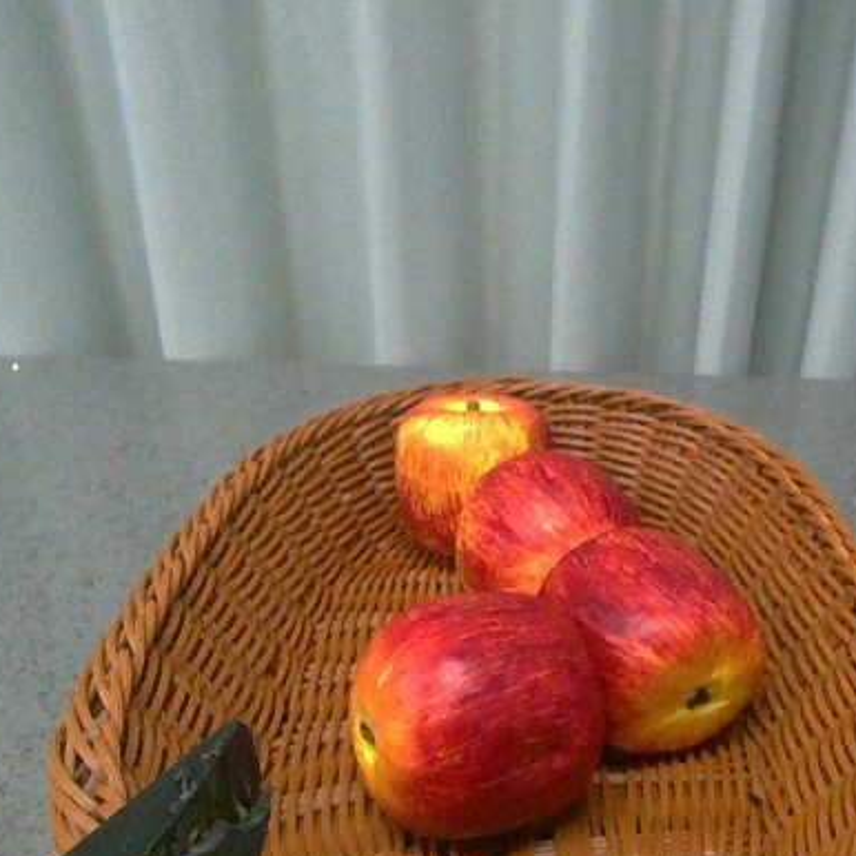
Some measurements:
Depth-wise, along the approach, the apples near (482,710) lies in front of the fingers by 10.0 centimetres.
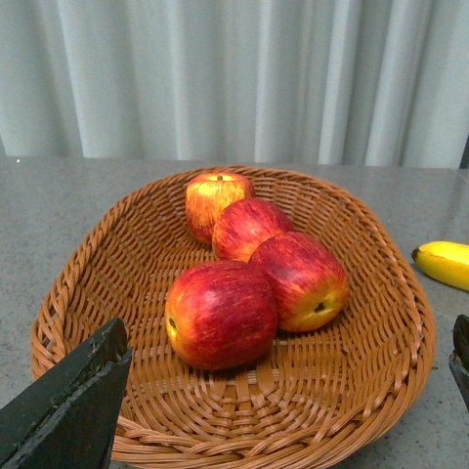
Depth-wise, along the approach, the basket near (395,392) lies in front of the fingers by 4.4 centimetres.
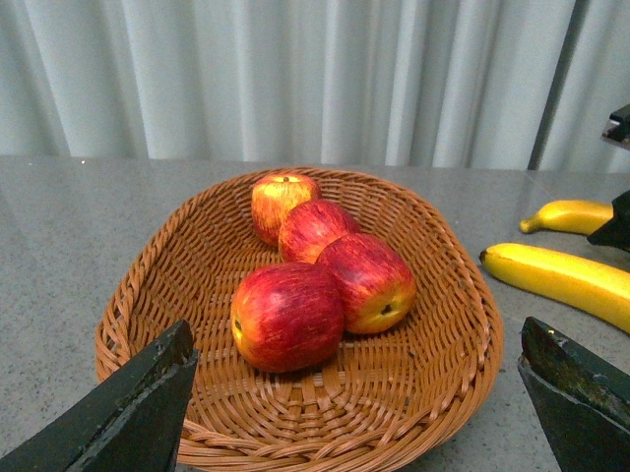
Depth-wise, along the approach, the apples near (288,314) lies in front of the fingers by 10.0 centimetres.
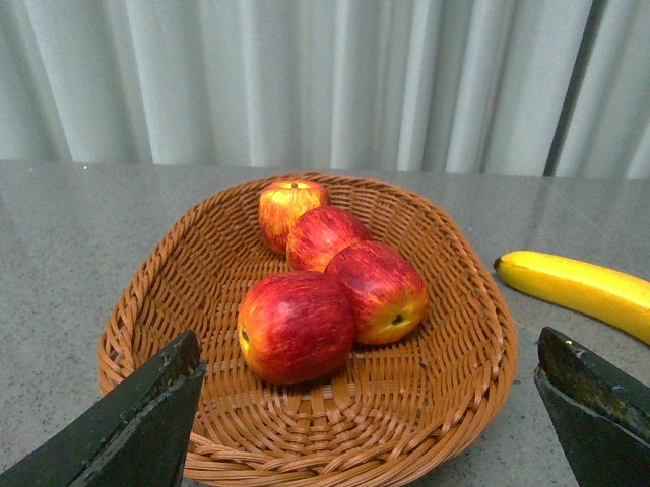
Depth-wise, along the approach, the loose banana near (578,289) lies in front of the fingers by 19.3 centimetres.
